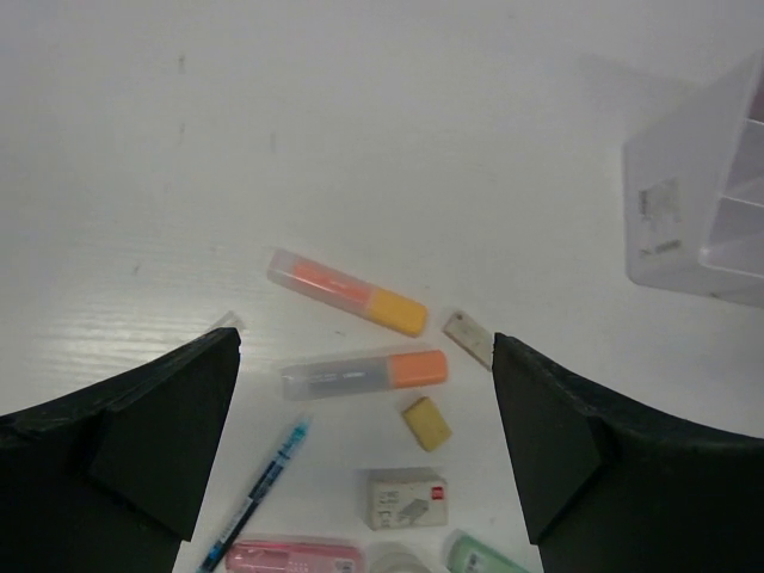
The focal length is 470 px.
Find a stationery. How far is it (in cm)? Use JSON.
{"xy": [346, 290], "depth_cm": 33.1}
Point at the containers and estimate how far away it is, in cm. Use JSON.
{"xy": [684, 209], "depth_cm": 36.6}
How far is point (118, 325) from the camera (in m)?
0.300
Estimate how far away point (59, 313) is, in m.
0.292
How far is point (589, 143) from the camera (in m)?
0.434
